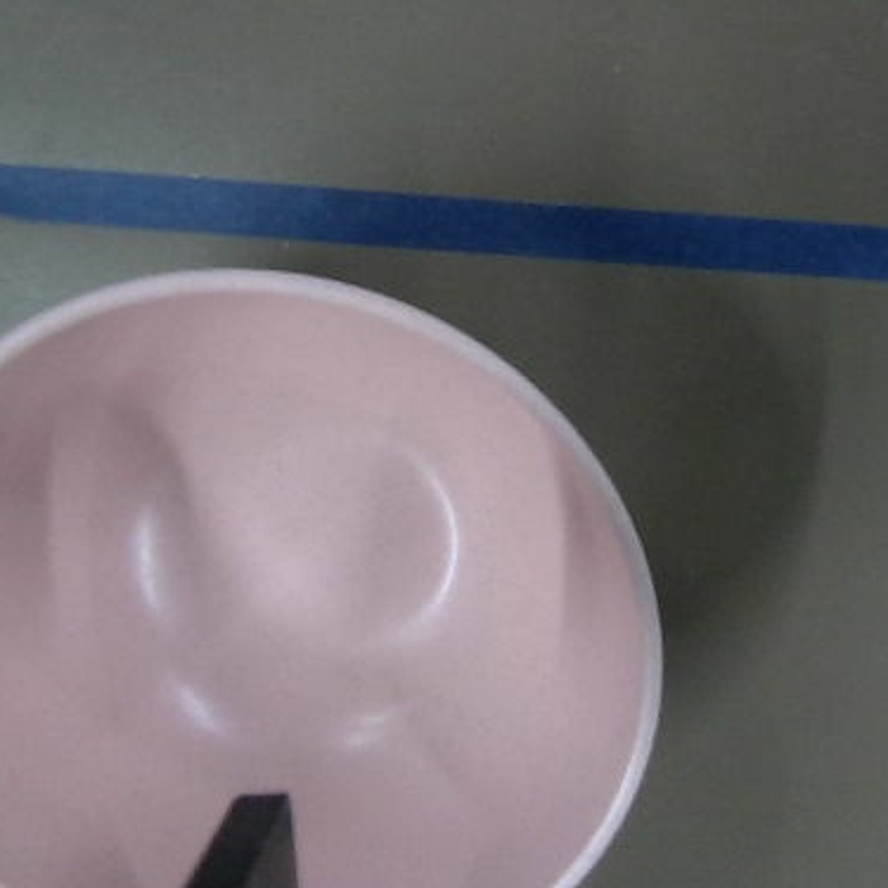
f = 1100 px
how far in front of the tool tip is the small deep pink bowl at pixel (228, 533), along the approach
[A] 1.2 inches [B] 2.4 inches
B
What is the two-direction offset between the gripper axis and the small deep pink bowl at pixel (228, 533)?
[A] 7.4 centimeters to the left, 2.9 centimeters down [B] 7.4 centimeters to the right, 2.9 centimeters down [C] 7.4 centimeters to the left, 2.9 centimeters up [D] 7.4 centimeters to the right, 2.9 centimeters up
C
